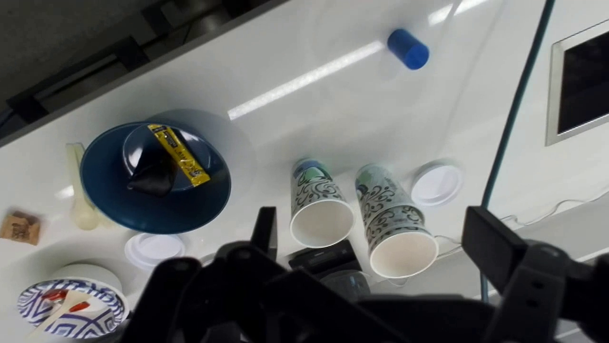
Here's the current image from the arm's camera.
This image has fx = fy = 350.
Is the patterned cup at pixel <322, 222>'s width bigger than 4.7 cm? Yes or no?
Yes
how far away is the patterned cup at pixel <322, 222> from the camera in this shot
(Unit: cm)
Around 46 cm.
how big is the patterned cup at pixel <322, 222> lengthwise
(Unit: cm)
Somewhere around 12 cm.
